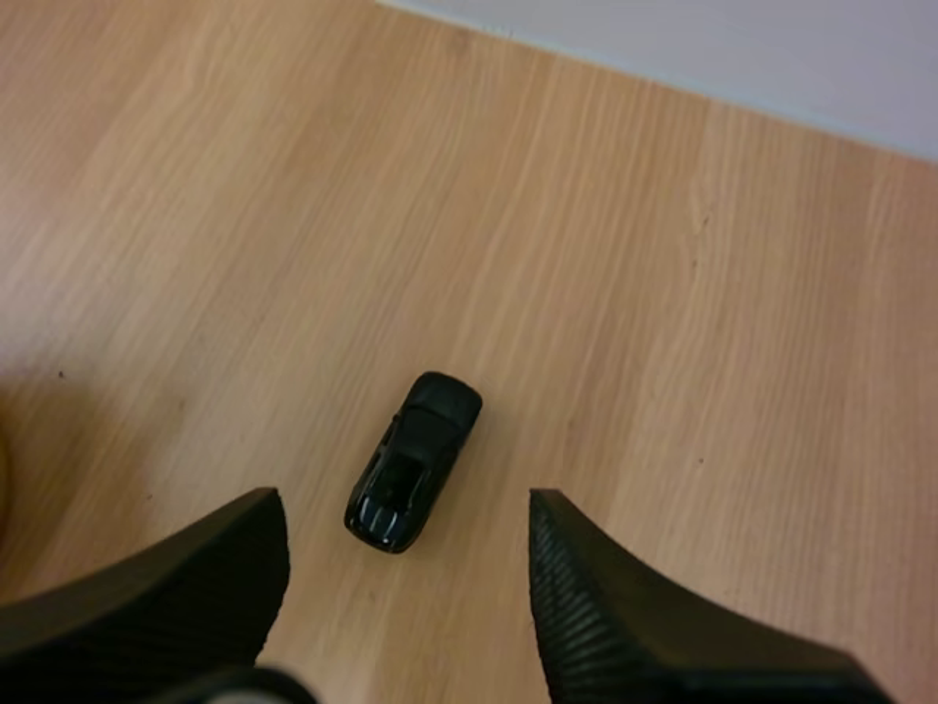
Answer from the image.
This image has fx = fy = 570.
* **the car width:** 2.7 centimetres
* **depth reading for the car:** 19.6 centimetres
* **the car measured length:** 6.6 centimetres
